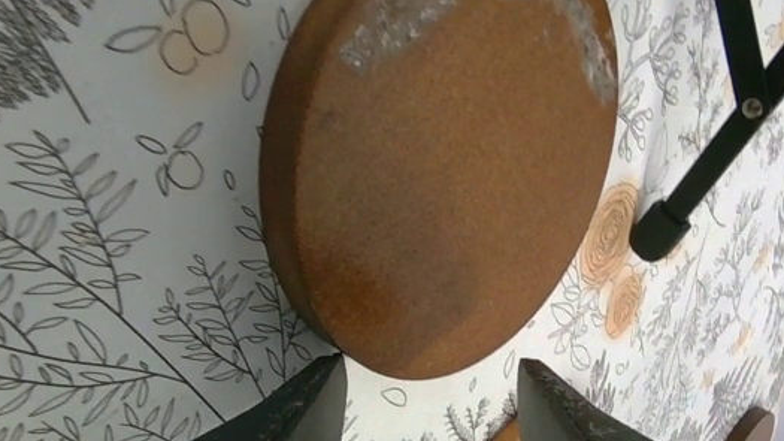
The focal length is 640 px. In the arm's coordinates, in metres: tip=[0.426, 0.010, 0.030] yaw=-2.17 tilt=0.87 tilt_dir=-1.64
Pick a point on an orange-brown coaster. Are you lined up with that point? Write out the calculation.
Orange-brown coaster: pixel (441, 117)
Going straight down, the gripper lands at: (402, 358)
Gap right in the image: about 0.011 m
Gap up in the image: about 0.056 m
Image right, in the arm's axes = (cos(yaw), sin(yaw)) = (cos(-2.17), sin(-2.17)) = (-0.564, -0.826)
Image up, in the arm's axes = (-sin(yaw), cos(yaw)) = (0.826, -0.564)
Move = gap right * image right + gap up * image up = 0.011 * (-0.564, -0.826) + 0.056 * (0.826, -0.564) = (0.040, -0.041) m
New position = tip + move = (0.426, 0.010) + (0.040, -0.041) = (0.466, -0.031) m
Distance to move = sqrt(0.040^2 + (-0.041)^2) = 0.057 m
Lined up (within 0.02 m)? 0.057 >= 0.02, so no
